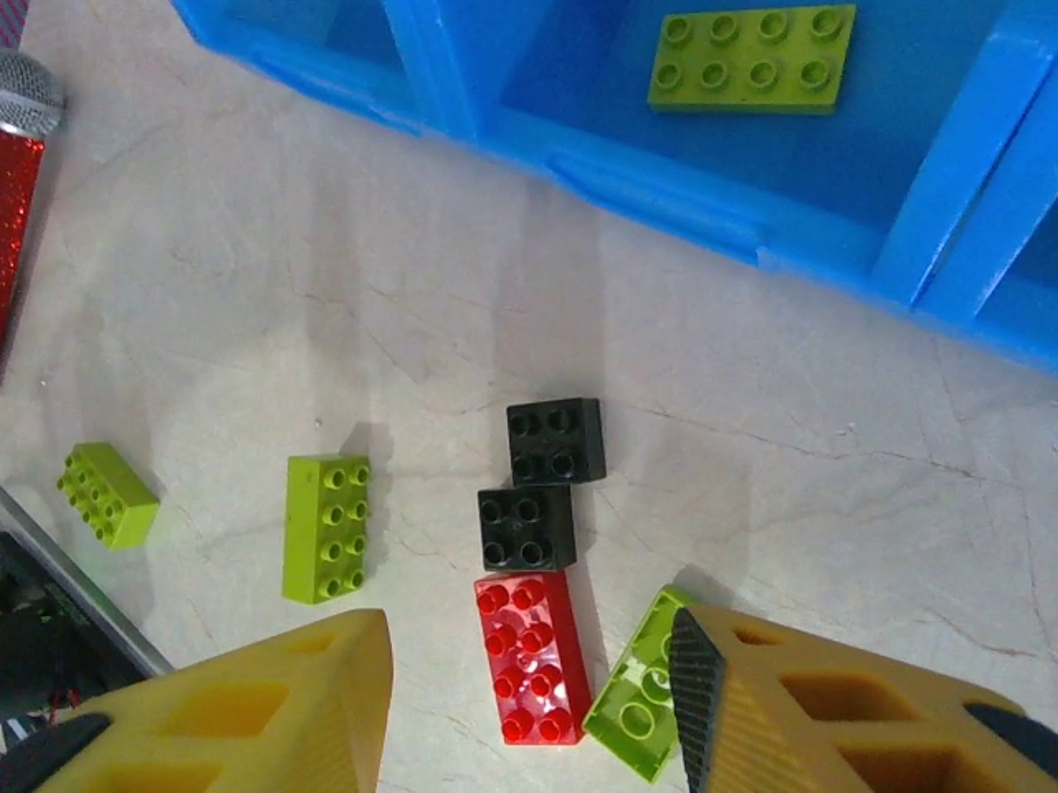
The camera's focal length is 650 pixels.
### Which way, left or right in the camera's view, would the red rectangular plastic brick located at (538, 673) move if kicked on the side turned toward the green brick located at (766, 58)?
left

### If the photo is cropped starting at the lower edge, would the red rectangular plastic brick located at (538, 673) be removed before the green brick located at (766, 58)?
yes

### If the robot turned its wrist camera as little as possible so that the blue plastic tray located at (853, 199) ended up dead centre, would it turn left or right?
right

